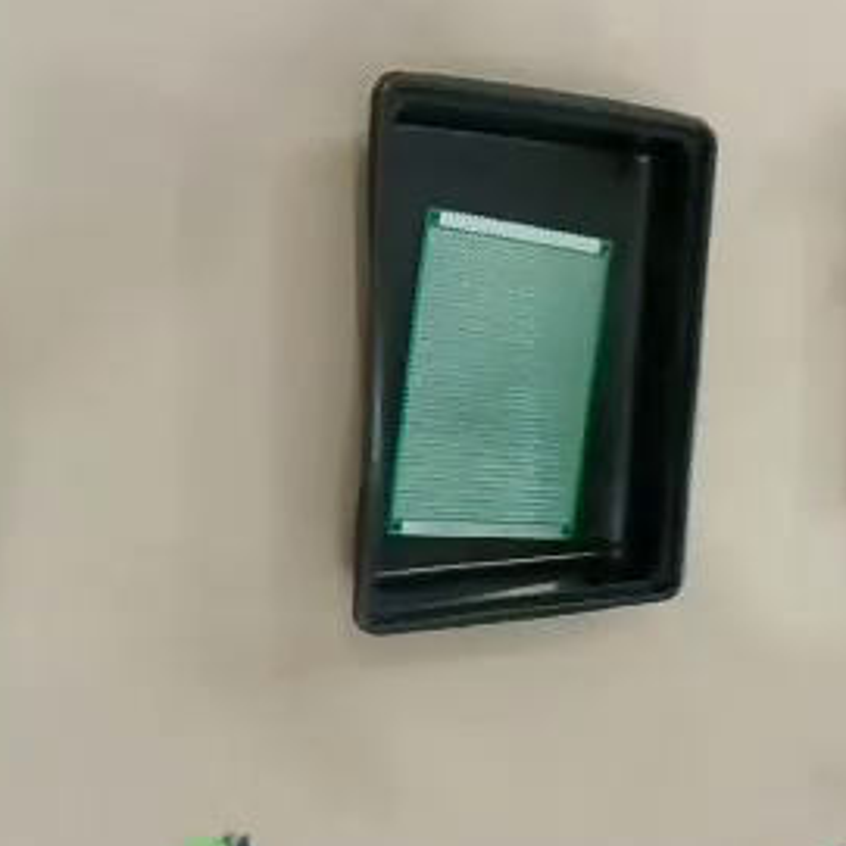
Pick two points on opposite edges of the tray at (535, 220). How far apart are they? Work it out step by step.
Real span ≈ 18.7 cm
Opposite edges: (519, 617), (544, 93)
Span in pixels = √((544 - 519)² + (617 - 93)²) = 525 px
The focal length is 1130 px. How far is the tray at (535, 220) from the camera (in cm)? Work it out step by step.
Depth = focal length × real span / span in pixels = 1130 × 18.7 / 525 = 40.2 cm
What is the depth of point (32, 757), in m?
0.351
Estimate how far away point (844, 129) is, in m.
0.490
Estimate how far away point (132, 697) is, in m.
0.368
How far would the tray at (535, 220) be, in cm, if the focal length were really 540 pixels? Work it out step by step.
Depth = focal length × real span / span in pixels = 540 × 18.7 / 525 = 19.2 cm
